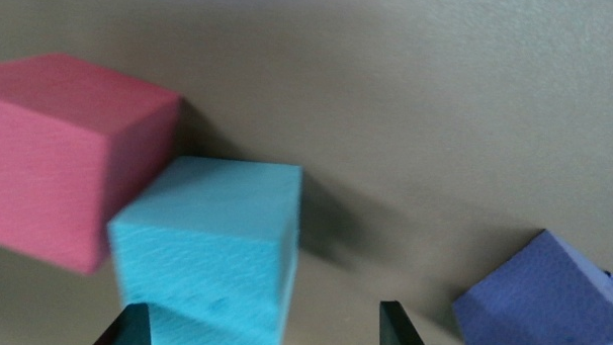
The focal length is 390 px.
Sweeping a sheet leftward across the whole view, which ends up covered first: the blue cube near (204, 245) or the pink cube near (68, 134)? the blue cube
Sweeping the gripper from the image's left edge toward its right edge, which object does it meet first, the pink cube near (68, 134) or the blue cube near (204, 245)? the pink cube
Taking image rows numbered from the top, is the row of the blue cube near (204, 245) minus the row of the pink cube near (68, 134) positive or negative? positive
